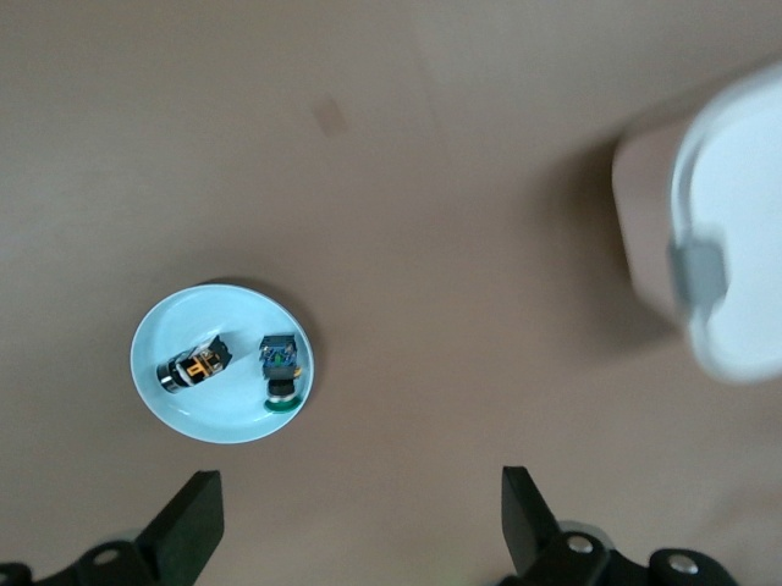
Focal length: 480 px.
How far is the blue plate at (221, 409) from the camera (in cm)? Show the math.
True size ≈ 18.9 cm
Edge pixels: (131, 363), (313, 363)
Size in pixels = 313 - 131 = 182 px
Distance = focal length × true size / size in pixels = 480 × 18.9 / 182 = 49.8 cm
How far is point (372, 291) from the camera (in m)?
0.51
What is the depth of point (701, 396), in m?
0.59
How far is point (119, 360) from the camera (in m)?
0.51
